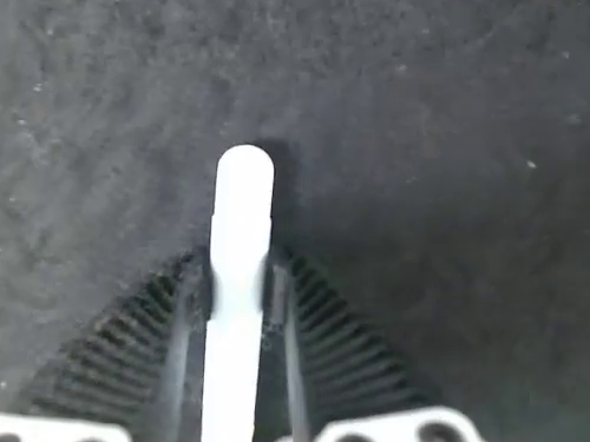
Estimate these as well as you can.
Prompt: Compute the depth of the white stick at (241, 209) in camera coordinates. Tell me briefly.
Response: Approximately 0.124 meters.

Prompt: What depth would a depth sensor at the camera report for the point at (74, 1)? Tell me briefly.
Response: Roughly 0.106 meters.

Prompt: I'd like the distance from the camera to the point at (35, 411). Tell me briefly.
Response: Estimated at 0.083 meters.

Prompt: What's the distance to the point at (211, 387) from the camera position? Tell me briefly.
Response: 0.137 meters or so.

